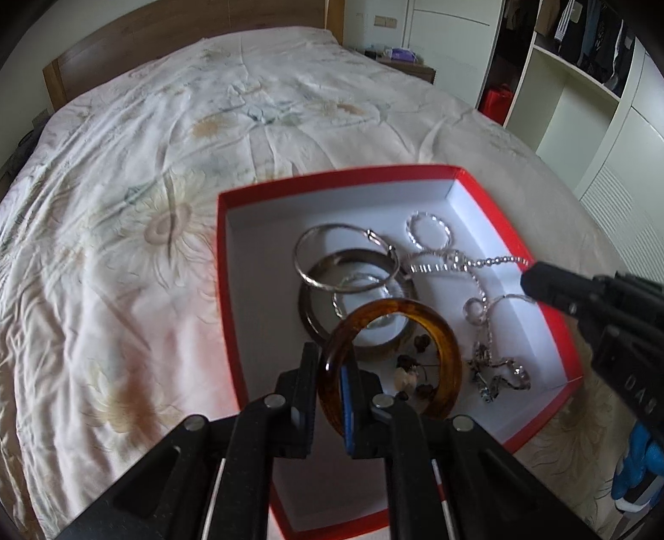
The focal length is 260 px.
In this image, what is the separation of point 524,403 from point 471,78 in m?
1.55

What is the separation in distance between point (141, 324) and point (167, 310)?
0.93 inches

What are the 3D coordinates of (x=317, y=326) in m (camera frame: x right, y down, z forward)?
(-0.008, 0.032, 0.147)

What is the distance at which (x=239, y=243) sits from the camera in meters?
0.17

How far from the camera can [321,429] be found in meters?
0.12

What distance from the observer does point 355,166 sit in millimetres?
237

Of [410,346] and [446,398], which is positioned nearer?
[446,398]

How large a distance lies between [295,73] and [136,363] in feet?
2.15

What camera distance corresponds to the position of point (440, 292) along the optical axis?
0.17 meters

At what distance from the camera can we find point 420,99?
15.50 inches

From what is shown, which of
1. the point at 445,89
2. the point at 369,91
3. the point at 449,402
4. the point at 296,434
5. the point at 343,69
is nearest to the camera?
the point at 296,434

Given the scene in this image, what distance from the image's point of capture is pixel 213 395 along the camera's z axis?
0.427ft

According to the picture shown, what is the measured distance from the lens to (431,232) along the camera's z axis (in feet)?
0.67

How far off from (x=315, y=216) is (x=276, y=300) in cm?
7.3

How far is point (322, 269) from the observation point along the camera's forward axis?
0.17m

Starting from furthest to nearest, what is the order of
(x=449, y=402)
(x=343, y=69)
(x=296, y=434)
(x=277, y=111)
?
(x=343, y=69), (x=277, y=111), (x=449, y=402), (x=296, y=434)

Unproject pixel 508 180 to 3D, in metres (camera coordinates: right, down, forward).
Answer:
(0.204, -0.106, 0.241)

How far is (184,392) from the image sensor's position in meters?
0.13

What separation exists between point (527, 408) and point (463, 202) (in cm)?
17.9

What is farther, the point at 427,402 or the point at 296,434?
the point at 427,402

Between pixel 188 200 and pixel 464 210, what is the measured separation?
251mm

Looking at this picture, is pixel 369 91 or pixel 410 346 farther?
pixel 369 91

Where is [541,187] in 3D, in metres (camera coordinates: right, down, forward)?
(0.266, -0.108, 0.242)
